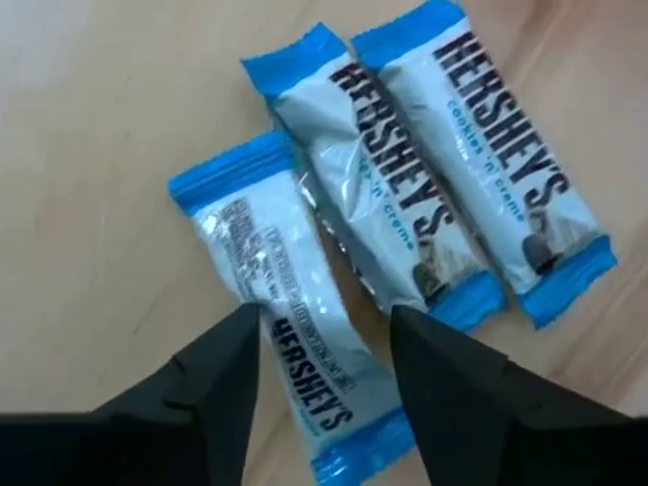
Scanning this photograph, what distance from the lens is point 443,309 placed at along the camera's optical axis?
117 mm

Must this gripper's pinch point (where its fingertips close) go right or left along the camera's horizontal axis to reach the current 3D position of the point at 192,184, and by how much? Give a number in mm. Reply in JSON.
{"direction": "left", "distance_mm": 35}

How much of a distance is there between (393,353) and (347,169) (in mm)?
46

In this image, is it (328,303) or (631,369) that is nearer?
(328,303)

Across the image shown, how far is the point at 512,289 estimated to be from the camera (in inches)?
5.19

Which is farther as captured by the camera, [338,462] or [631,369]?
[631,369]

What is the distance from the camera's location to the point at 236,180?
0.366 feet

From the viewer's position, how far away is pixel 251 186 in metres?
0.111

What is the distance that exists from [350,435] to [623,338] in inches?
3.41

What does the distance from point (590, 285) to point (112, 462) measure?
0.429 ft

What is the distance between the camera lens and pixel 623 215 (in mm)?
135

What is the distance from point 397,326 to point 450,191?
0.044m

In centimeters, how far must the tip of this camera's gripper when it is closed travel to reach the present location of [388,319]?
2.0

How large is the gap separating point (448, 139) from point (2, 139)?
0.410ft

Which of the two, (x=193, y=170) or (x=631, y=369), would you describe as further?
(x=631, y=369)

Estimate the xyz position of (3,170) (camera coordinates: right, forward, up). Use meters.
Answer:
(-0.092, 0.117, 0.021)

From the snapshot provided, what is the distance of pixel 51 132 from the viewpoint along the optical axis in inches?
4.67

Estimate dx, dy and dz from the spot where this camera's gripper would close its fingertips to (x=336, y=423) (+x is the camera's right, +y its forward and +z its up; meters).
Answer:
(0.002, 0.002, -0.026)

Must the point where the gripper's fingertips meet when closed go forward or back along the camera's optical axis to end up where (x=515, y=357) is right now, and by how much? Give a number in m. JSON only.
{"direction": "forward", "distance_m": 0.022}

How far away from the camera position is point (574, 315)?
0.133 meters

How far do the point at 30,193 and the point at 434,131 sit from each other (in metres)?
0.114

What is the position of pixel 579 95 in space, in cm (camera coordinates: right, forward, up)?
(7.5, 13.4, 4.3)

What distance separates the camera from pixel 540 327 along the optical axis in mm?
126

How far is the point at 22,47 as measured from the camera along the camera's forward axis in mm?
118

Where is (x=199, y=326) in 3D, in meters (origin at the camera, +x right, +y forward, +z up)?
(-0.036, 0.122, -0.024)
